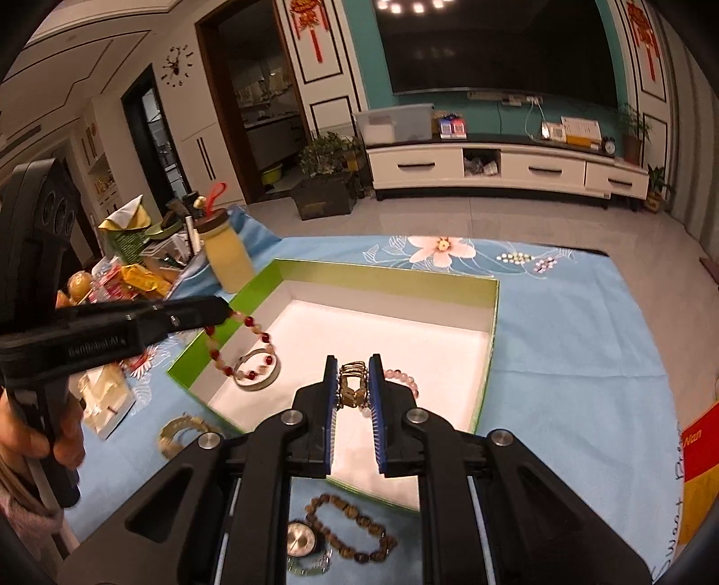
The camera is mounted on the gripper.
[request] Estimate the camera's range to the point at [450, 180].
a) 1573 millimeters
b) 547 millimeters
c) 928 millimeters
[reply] a)
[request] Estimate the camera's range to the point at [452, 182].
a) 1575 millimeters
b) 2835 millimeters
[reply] a)
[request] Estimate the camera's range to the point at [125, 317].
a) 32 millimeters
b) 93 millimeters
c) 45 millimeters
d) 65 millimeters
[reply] b)
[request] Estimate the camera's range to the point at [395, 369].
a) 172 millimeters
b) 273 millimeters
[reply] b)
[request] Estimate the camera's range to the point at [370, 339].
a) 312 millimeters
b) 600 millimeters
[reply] a)
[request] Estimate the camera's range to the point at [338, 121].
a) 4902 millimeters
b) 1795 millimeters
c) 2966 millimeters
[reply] b)
